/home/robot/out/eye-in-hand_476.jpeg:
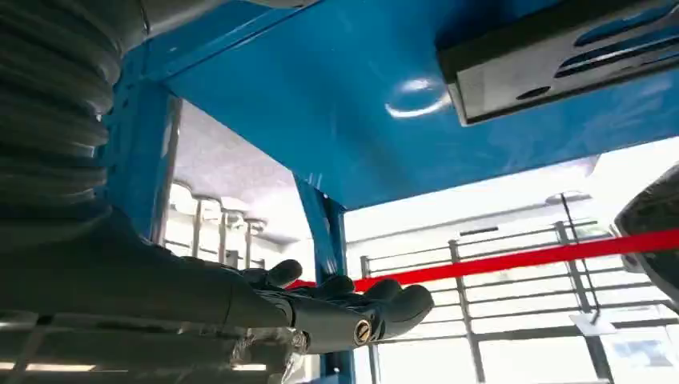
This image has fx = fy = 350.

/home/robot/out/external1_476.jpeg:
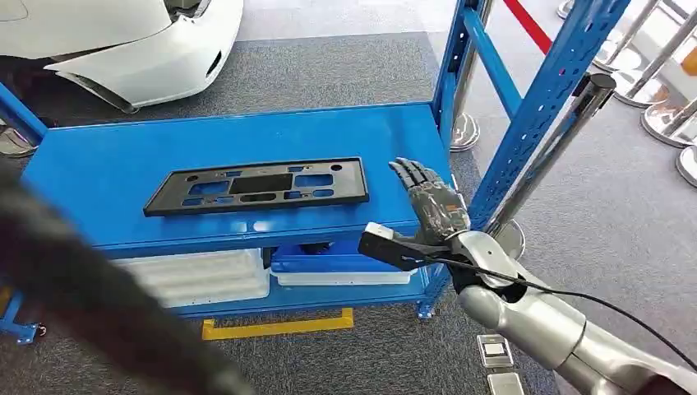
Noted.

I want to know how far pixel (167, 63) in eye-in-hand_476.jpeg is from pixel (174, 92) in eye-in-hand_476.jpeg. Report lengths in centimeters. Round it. About 3 cm.
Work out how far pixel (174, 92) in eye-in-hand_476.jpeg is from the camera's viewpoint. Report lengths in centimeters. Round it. About 29 cm.
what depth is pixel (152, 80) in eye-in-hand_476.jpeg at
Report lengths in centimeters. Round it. About 28 cm.
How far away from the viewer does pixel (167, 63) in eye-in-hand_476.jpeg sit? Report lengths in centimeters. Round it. About 26 cm.
